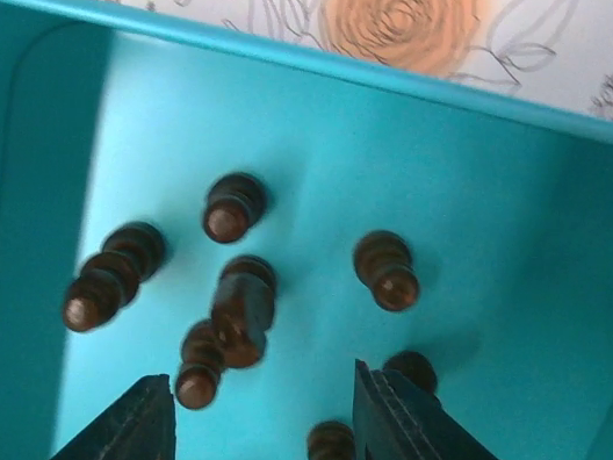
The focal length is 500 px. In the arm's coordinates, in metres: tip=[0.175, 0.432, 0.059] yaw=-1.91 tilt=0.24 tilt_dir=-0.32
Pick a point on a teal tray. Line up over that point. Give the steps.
Teal tray: at (571, 218)
Spot straight below the gripper: (277, 321)
Error right in the image ≈ 0.079 m
Error up in the image ≈ 0.026 m
Image right, in the arm's axes = (cos(yaw), sin(yaw)) = (cos(-1.91), sin(-1.91)) = (-0.333, -0.943)
Image up, in the arm's axes = (-sin(yaw), cos(yaw)) = (0.943, -0.333)
Move = error right * image right + error up * image up = 0.079 * (-0.333, -0.943) + 0.026 * (0.943, -0.333) = (-0.002, -0.083) m
Target = tip + move = (0.175, 0.432) + (-0.002, -0.083) = (0.173, 0.349) m
Length of the move = sqrt((-0.002)^2 + (-0.083)^2) = 0.083 m
Lined up to begin with (within 0.02 m)? 0.083 >= 0.02, so no
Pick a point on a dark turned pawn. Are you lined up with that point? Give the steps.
Dark turned pawn: at (383, 257)
Spot straight below the gripper: (277, 321)
Error right in the image ≈ 0.027 m
Error up in the image ≈ 0.019 m
Image right, in the arm's axes = (cos(yaw), sin(yaw)) = (cos(-1.91), sin(-1.91)) = (-0.333, -0.943)
Image up, in the arm's axes = (-sin(yaw), cos(yaw)) = (0.943, -0.333)
Move = error right * image right + error up * image up = 0.027 * (-0.333, -0.943) + 0.019 * (0.943, -0.333) = (0.009, -0.032) m
Target = tip + move = (0.175, 0.432) + (0.009, -0.032) = (0.184, 0.400) m
Length of the move = sqrt(0.009^2 + (-0.032)^2) = 0.033 m
Lined up (within 0.02 m)? 0.033 >= 0.02, so no
